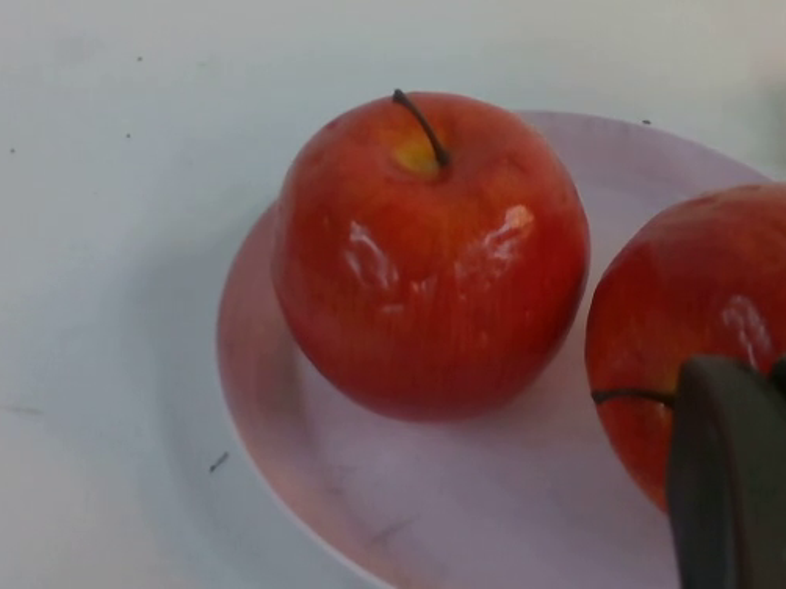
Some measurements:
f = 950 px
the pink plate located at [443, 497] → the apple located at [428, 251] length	6.7 cm
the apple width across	7.5 cm
